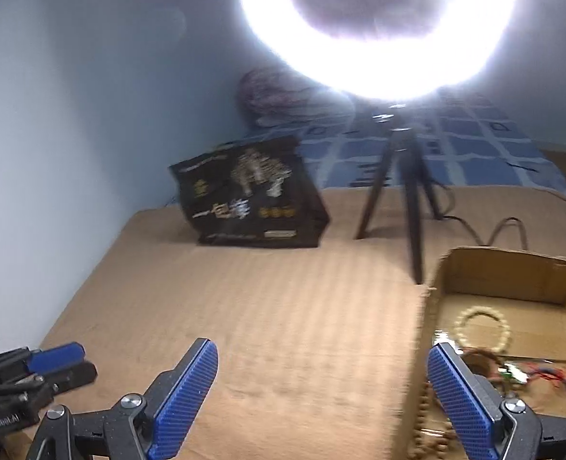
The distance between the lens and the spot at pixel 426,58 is twenty-two centimetres.
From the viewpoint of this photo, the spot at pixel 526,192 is thirty-nine centimetres away.
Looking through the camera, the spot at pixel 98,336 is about forty centimetres away.
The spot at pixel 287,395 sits twenty-five centimetres from the camera.
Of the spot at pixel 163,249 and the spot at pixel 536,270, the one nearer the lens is the spot at pixel 536,270.
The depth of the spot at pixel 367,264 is thirty-seven centimetres.
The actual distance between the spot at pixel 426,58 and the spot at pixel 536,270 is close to twenty-four centimetres.
